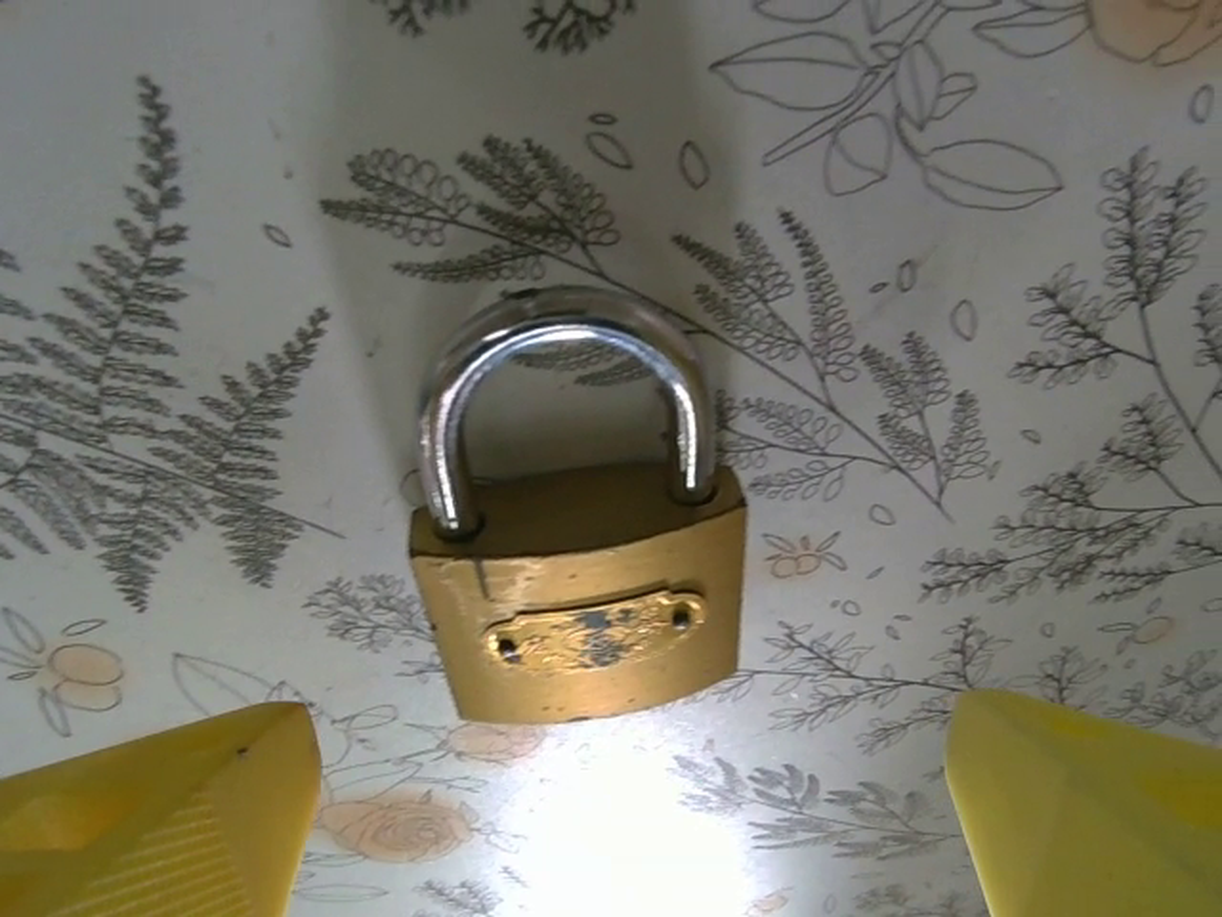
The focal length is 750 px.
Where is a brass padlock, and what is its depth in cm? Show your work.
Position in the image: (583, 597)
Endpoints: (411, 543), (720, 466)
Size in pixels = sqrt((720 - 411)**2 + (543 - 466)**2) = 318 px
Actual size ~ 4.4 cm
Depth = focal length * actual size / size in pixels = 750 * 4.4 / 318 = 10.4 cm
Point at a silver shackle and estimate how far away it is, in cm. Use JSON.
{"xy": [527, 319], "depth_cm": 8.9}
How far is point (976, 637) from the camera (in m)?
0.155
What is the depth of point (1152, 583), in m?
0.154
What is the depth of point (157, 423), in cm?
9.7
